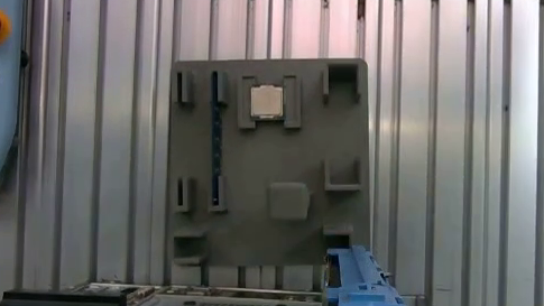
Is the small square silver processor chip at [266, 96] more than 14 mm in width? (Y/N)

Y

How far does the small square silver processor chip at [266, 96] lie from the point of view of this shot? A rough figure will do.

It's 46 cm away.

